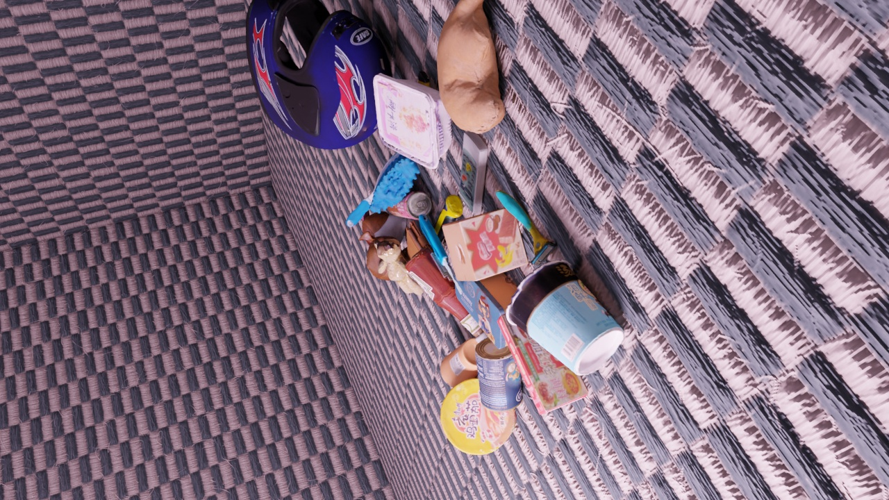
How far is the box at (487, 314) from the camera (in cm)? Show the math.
Endpoints: (498, 274), (498, 348)
Actual size ~ 12.4 cm
Size in the image = 348 - 274 = 74 px
Focal length ~ 640 px
Distance from the camera = focal length * actual size / size in the image = 640 * 12.4 / 74 = 107.2 cm
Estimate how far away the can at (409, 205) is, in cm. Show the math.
Endpoints: (393, 215), (425, 193)
Actual size ~ 8.2 cm
Size in the image = sqrt((425 - 393)**2 + (215 - 193)**2) = 39 px
Distance from the camera = focal length * actual size / size in the image = 640 * 8.2 / 39 = 134.6 cm
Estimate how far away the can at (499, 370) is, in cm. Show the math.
Endpoints: (489, 339), (497, 411)
Actual size ~ 12.5 cm
Size in the image = sqrt((497 - 489)**2 + (411 - 339)**2) = 72 px
Distance from the camera = focal length * actual size / size in the image = 640 * 12.5 / 72 = 111.1 cm
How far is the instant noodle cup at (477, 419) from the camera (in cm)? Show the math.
Endpoints: (446, 395), (503, 443)
Actual size ~ 14.5 cm
Size in the image = sqrt((503 - 446)**2 + (443 - 395)**2) = 75 px
Distance from the camera = focal length * actual size / size in the image = 640 * 14.5 / 75 = 123.7 cm
